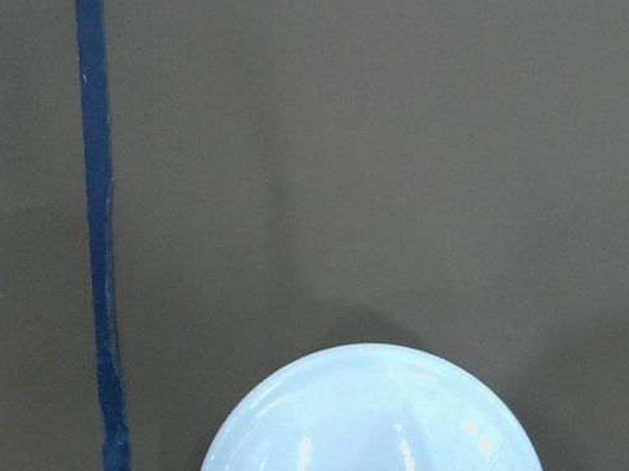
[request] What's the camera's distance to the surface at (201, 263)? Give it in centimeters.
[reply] 21.4 centimeters
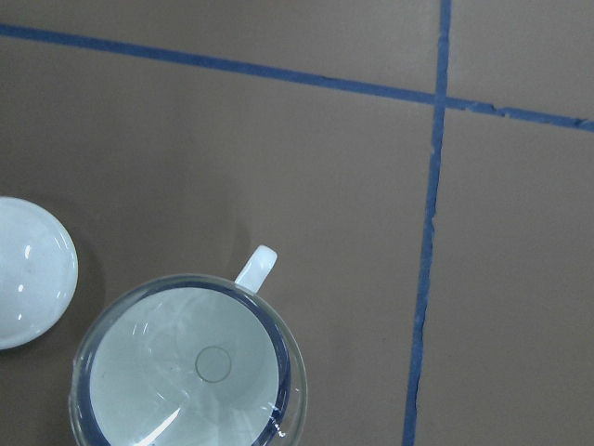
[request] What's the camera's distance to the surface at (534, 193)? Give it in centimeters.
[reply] 36.6 centimeters
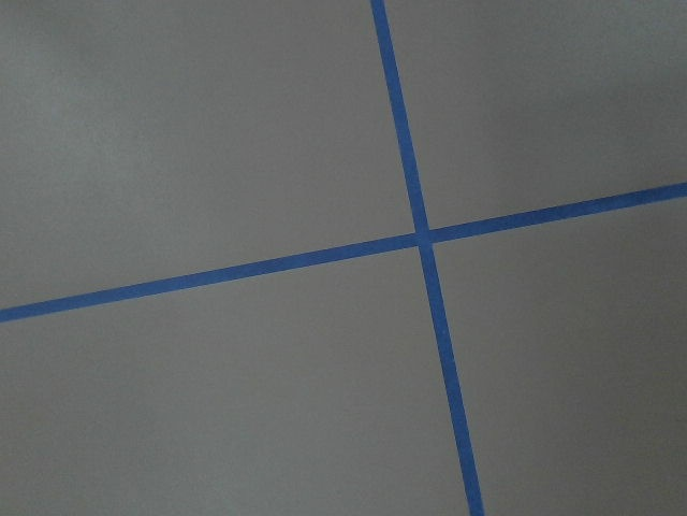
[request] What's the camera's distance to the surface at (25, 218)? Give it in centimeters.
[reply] 39.9 centimeters
